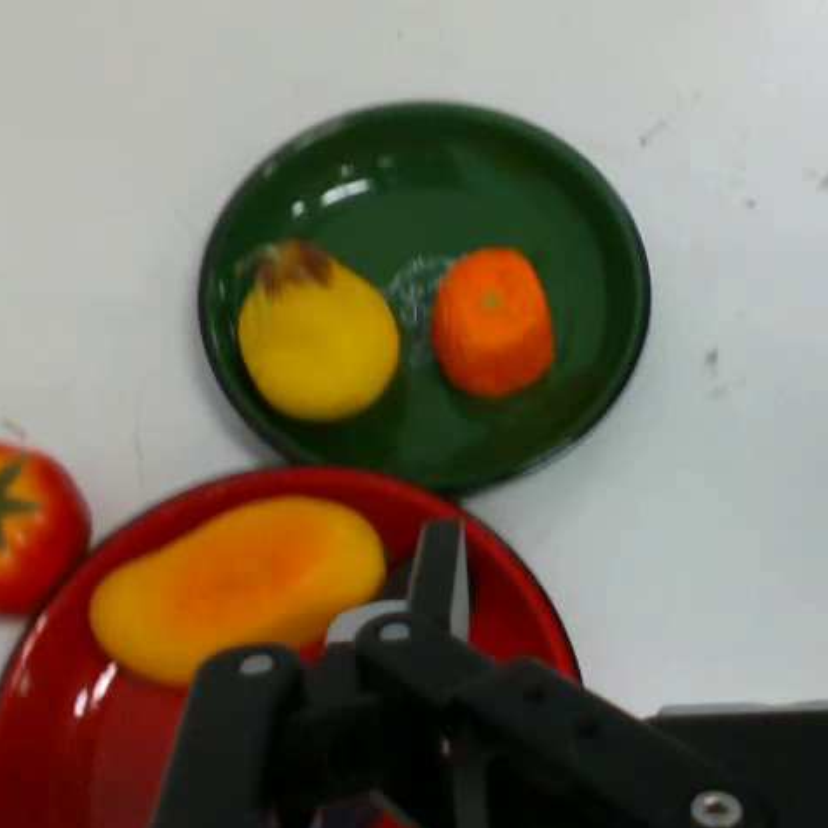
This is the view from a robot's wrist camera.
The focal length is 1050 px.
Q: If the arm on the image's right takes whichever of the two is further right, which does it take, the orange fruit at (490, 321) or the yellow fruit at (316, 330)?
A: the orange fruit
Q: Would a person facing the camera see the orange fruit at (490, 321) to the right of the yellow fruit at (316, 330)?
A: no
